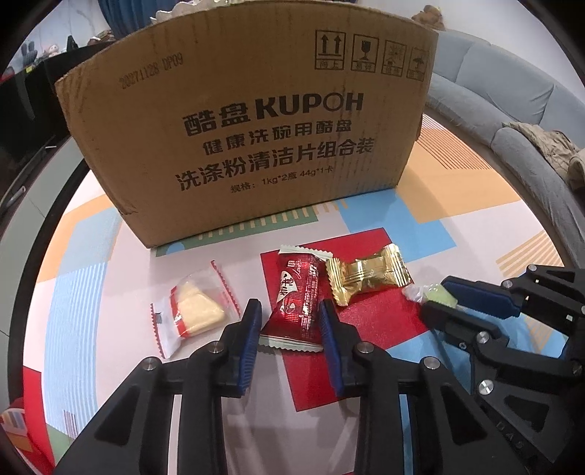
### Which one's nearer, the surface at column 339, row 90 or the yellow wedge at column 195, row 308?
surface at column 339, row 90

### How far apart, point to point, are the red packet at column 296, row 296 and the gold packet at column 368, row 277 (m)? Leave out the unit.
0.046

### Depth estimate for the red packet at column 296, row 296, please. [m] Leave out the unit.
0.116

### From the cardboard box at column 256, row 128, how far is the surface at column 200, row 355 (m)? Leave out the unit.
0.114

### Give me the direct distance from the yellow wedge at column 195, row 308 to the surface at column 218, row 140. [m] Leave out the unit.
0.098

### Depth of the gold packet at column 368, row 277 from the viewer (m)? Leave out the unit.
0.129

### Let me know the depth of the surface at column 415, row 220. [m] Leave out the unit.
0.171

### Which one is more distant from the lens: the cardboard box at column 256, row 128 or the surface at column 183, row 213?
surface at column 183, row 213

